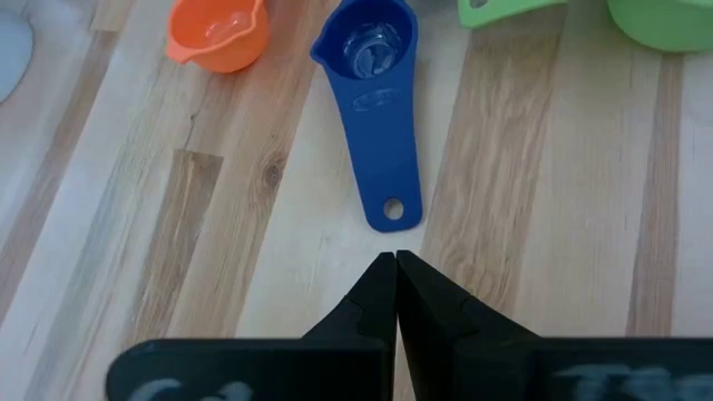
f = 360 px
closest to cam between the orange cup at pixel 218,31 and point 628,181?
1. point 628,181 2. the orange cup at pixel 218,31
1
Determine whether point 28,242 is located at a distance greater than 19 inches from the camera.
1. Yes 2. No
2
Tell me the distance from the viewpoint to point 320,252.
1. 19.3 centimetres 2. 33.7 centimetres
1
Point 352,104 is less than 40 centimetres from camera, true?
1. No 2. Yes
2
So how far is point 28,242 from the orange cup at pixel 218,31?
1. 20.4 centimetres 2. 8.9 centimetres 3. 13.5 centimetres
1
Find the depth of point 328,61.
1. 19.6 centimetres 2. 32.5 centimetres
1
